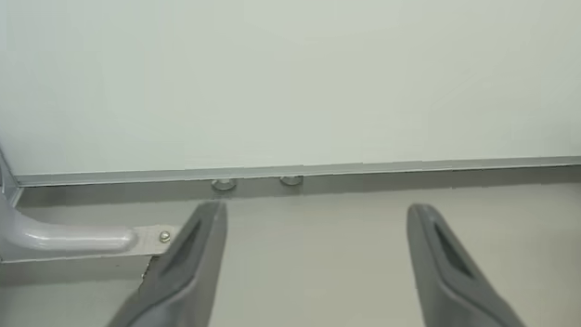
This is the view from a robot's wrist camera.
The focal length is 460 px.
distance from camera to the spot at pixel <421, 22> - 55.5 cm
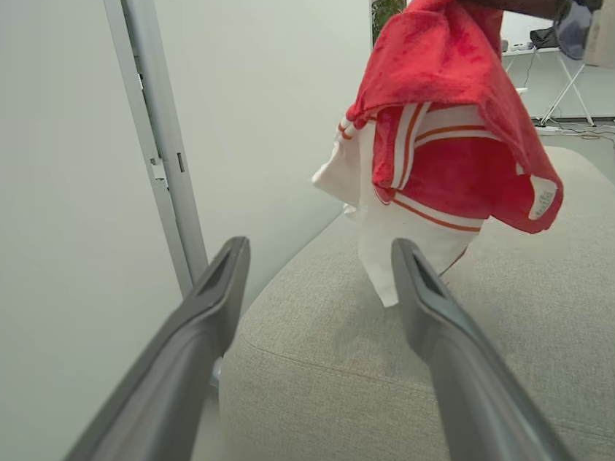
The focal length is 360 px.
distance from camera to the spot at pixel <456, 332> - 7.4 cm
